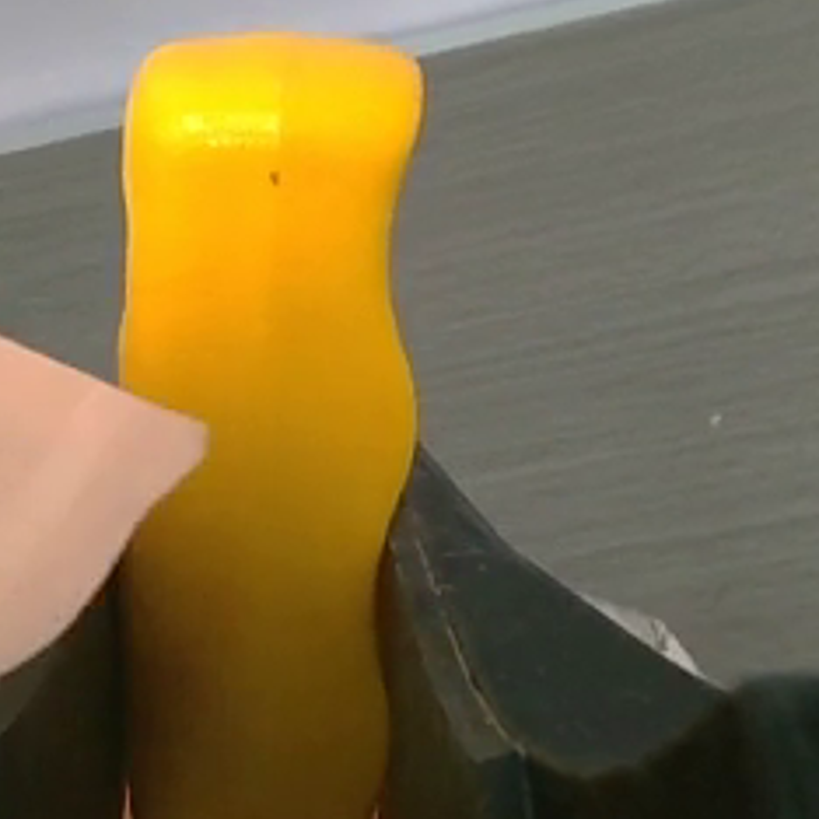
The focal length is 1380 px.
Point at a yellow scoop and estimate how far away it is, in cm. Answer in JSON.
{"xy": [267, 141], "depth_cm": 9.6}
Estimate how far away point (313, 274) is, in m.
0.098
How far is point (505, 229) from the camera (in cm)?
45.6
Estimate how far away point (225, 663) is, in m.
0.107
